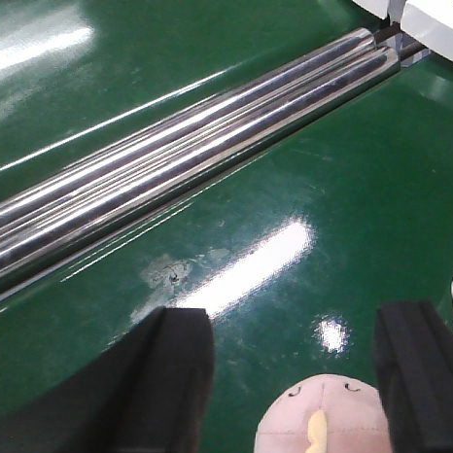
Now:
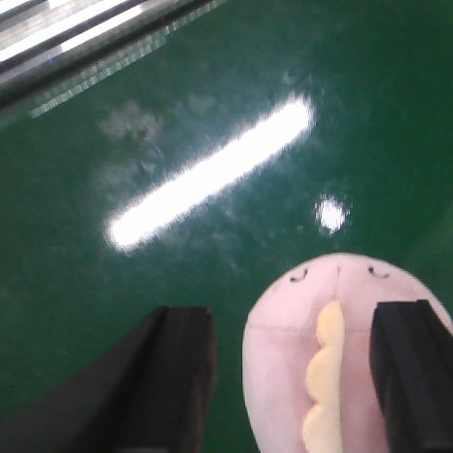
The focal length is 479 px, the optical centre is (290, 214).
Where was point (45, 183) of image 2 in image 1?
[96, 321]
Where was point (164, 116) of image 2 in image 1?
[190, 265]
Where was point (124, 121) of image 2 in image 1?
[160, 270]
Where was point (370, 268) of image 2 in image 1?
[346, 385]
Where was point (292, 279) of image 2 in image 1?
[289, 395]
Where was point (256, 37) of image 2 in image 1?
[259, 202]
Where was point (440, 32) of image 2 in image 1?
[398, 196]
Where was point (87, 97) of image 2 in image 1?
[127, 251]
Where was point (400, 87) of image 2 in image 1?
[369, 238]
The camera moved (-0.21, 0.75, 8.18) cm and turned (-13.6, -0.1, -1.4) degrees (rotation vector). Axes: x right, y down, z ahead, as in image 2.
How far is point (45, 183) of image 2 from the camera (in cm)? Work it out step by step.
Same point in image 1: (96, 321)
Lens distortion: small
With the camera's turn undone = (96, 321) rotated by (13.6, 0.1, 1.4) degrees = (100, 201)
Disparity in x = 100 - 45 = 55 px
Pixels from centre = 100 - 290 = -190 px
Depth = (focal length × move right - pixels from centre × move ahead) / disparity = (479 × (-0.21) - (-190) × 8.18) / 55 = (-100.59 - (-1554.2)) / 55 = 1453.61 / 55 = 26.4 cm
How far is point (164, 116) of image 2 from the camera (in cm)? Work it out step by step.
Same point in image 1: (190, 265)
Lens distortion: small
With the camera's turn undone = (190, 265) rotated by (13.6, 0.1, 1.4) degrees = (191, 148)
Disparity in y = 148 - 116 = 32 px
Pixels from centre = 148 - 214 = -66 px
Depth = (focal length × move down - pixels from centre × move ahead) / disparity = (479 × 0.75 - (-66) × 8.18) / 32 = (359.25 - (-539.88)) / 32 = 899.13 / 32 = 28.1 cm
